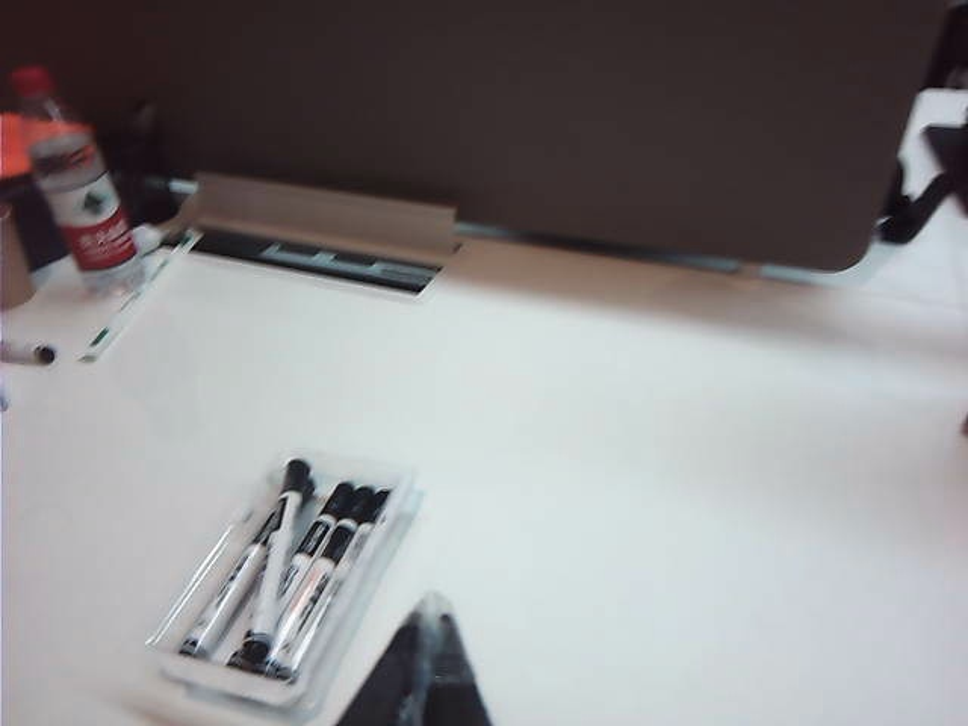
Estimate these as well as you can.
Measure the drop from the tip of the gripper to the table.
The drop is 0.296 m.
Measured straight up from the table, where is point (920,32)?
It's 0.250 m up.
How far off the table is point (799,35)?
Its height is 0.243 m.
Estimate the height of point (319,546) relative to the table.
It's 0.017 m up.
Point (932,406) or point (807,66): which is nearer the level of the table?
It's point (932,406).
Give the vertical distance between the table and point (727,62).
Its height is 0.219 m.
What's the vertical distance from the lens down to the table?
It's 0.383 m up.
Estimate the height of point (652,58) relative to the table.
Its height is 0.219 m.
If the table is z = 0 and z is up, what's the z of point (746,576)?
Its height is 0.000 m.
